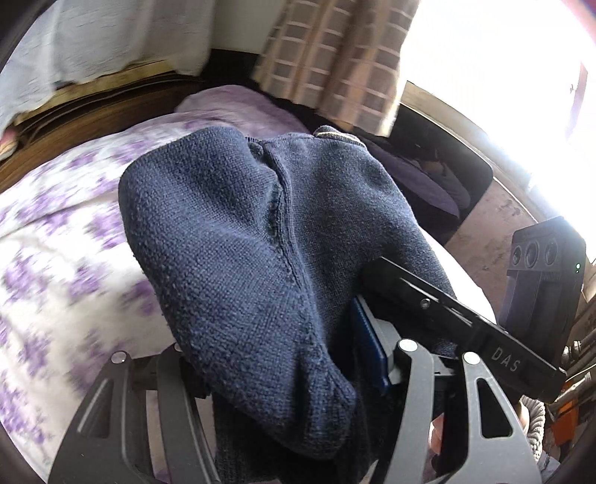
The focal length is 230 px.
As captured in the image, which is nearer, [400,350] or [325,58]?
[400,350]

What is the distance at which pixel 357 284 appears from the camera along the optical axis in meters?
0.102

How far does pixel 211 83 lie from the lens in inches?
20.82

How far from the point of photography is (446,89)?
43.5 centimetres

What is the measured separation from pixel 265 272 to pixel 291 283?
11mm

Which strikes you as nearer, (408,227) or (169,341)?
(408,227)

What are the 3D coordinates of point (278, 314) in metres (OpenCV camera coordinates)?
(-0.005, 0.023, 0.073)

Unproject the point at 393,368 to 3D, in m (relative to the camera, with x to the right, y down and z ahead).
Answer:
(0.034, 0.042, 0.064)

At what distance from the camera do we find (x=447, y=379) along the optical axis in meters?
0.057

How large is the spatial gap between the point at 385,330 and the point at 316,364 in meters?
0.031

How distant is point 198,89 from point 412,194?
690mm

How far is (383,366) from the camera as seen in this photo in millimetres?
64

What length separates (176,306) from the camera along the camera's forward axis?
6.0 centimetres

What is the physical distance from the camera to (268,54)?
354mm

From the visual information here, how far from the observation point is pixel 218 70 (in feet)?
1.650

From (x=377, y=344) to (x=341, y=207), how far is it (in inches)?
2.65

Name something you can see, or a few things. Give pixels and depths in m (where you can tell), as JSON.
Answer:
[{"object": "navy knit garment", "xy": [242, 242], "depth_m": 0.080}, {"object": "checked curtain", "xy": [335, 56], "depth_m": 0.313}, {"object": "floral purple bedsheet", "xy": [56, 261]}]

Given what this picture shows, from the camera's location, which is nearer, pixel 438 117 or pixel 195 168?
pixel 195 168
